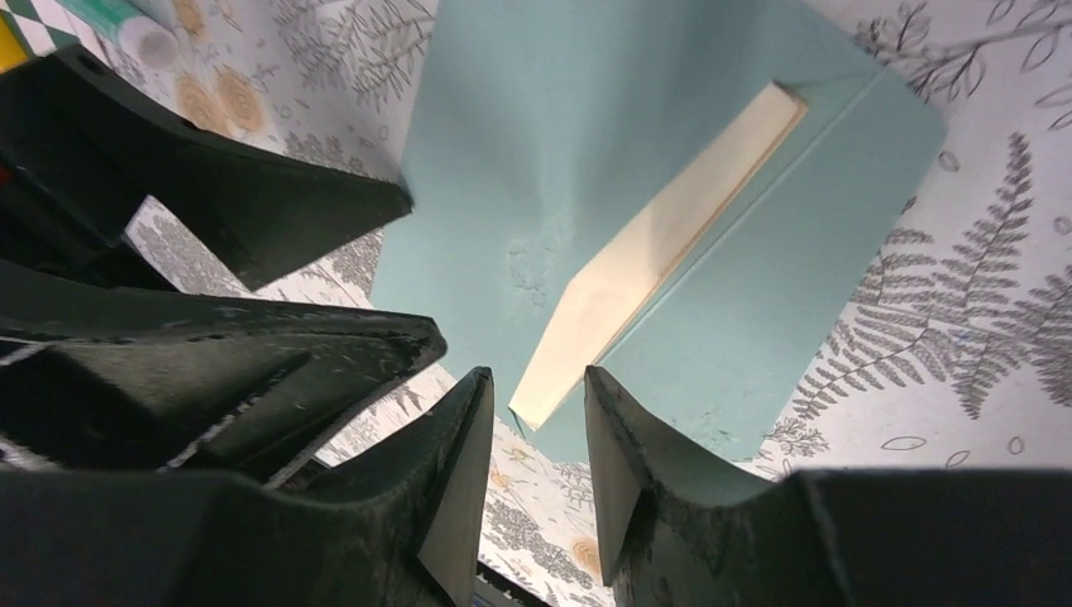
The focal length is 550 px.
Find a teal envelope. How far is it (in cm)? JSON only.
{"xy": [578, 95], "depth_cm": 15.7}
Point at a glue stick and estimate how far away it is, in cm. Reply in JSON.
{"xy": [143, 34], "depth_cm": 23.9}
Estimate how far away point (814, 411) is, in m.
0.176
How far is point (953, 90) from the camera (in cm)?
11.1
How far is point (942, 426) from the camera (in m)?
0.155
